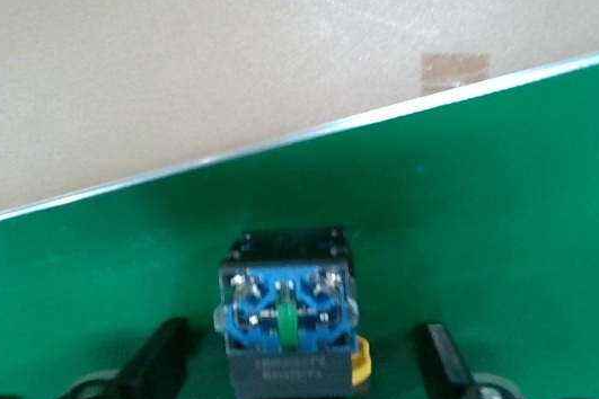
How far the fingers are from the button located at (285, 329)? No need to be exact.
5 cm
